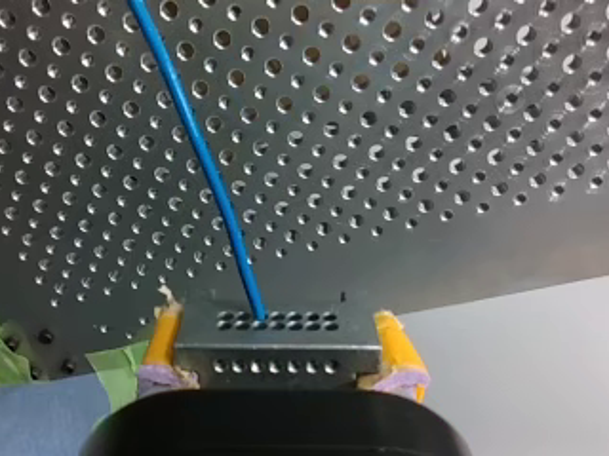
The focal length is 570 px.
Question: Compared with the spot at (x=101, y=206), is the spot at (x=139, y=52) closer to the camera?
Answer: Yes.

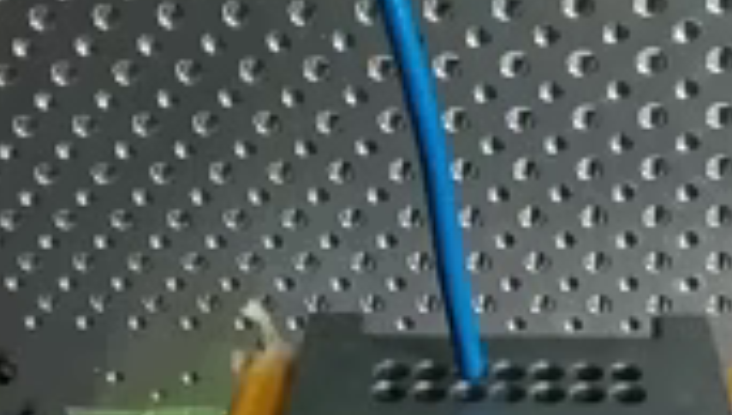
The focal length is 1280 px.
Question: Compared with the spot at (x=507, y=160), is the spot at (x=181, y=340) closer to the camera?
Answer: No.

